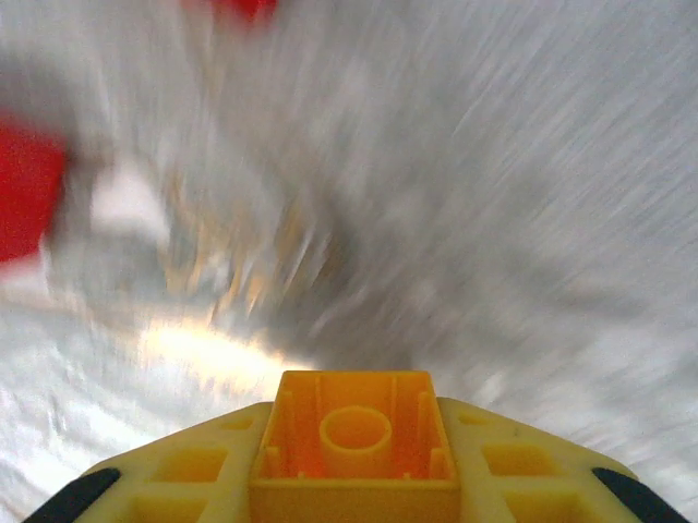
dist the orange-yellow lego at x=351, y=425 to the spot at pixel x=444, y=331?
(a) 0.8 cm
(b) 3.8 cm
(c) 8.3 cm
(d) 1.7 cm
b
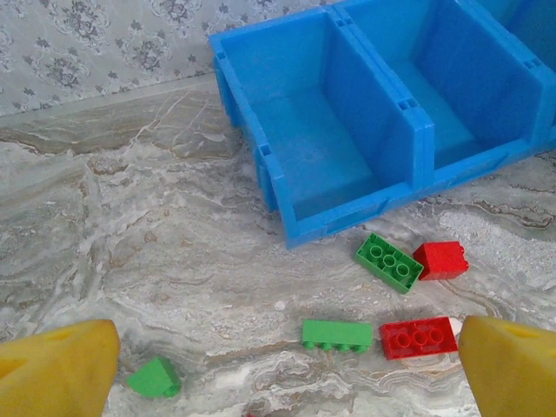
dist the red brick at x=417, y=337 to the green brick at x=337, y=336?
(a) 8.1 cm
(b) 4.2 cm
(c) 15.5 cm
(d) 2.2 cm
a
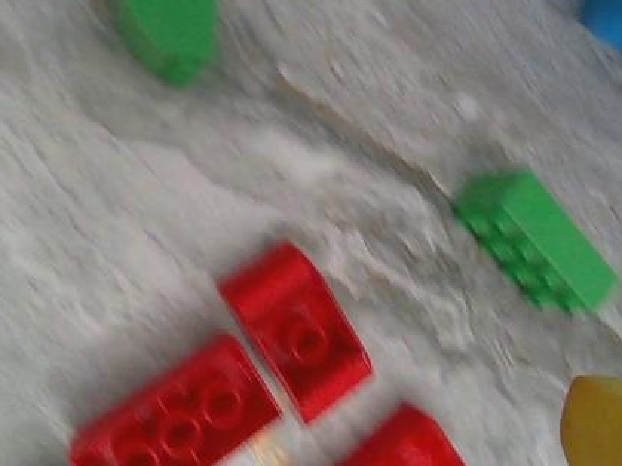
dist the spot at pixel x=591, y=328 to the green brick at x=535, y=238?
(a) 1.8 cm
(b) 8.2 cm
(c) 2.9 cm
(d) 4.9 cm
b
